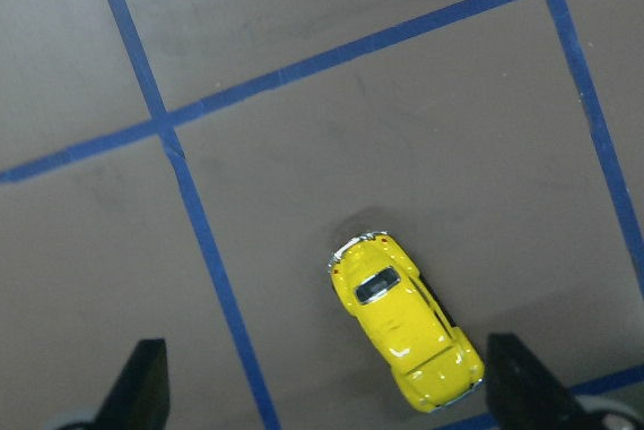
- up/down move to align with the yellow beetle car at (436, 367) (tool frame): down by 6.7 centimeters
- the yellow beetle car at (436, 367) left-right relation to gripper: right
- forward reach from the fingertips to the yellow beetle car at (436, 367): 11.9 centimeters
